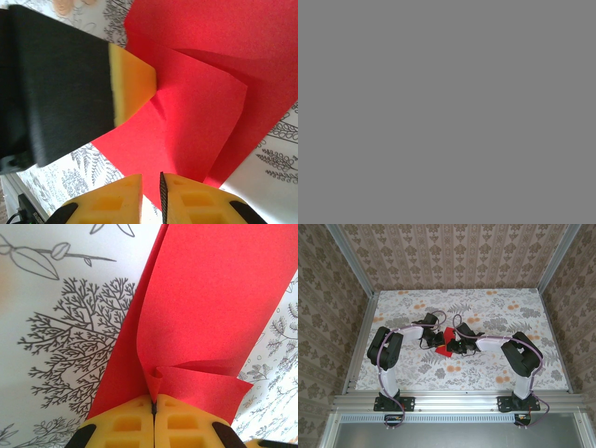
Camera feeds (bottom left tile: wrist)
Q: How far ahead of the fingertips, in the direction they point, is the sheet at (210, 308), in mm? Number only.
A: 17
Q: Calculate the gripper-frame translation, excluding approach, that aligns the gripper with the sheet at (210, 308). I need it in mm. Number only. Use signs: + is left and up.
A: (-27, 45)
